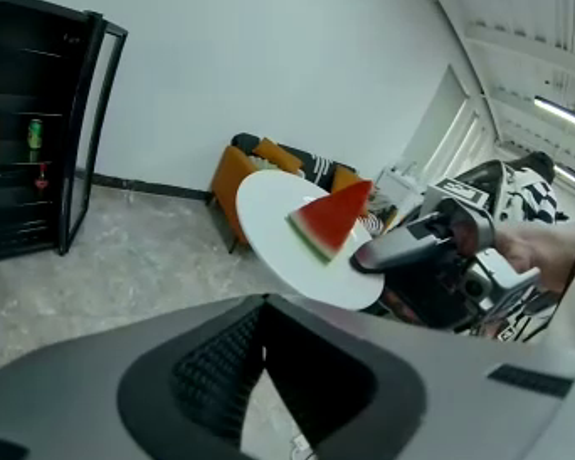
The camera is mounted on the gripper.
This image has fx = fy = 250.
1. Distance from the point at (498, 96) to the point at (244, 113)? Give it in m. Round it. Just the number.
3.98
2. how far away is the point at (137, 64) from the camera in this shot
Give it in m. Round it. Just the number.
1.09
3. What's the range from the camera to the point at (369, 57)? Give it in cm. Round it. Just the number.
179
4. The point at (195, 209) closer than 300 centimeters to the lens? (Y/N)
Y
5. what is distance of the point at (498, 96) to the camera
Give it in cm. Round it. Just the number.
295
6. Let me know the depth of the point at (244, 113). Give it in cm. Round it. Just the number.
164
